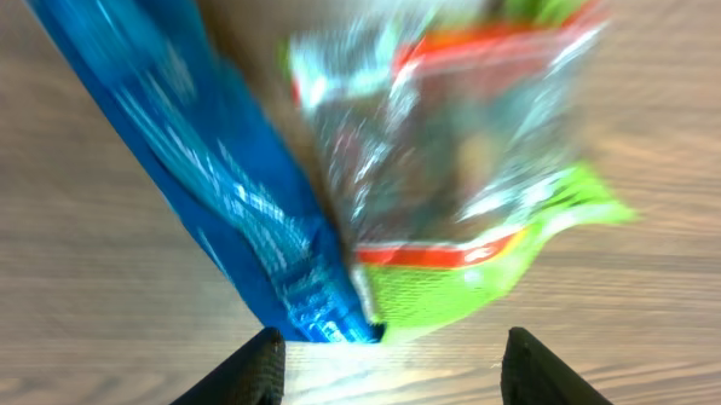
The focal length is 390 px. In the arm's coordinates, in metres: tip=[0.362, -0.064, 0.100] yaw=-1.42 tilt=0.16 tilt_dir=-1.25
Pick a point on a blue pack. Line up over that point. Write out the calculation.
Blue pack: pixel (224, 161)
Spot straight below the gripper: (351, 191)
Gap right in the picture ~ -0.046 m
Gap up in the picture ~ 0.028 m
Picture right, in the arm's axes = (cos(yaw), sin(yaw)) = (cos(-1.42), sin(-1.42)) = (0.150, -0.989)
Picture up, in the arm's axes = (-sin(yaw), cos(yaw)) = (0.989, 0.150)
Move = gap right * picture right + gap up * picture up = -0.046 * (0.150, -0.989) + 0.028 * (0.989, 0.150) = (0.021, 0.050) m
New position = tip + move = (0.362, -0.064) + (0.021, 0.050) = (0.383, -0.014) m
Length of the move = sqrt(0.021**2 + 0.050**2) = 0.054 m
Lined up before moving (within 0.02 m)? 0.054 >= 0.02, so no
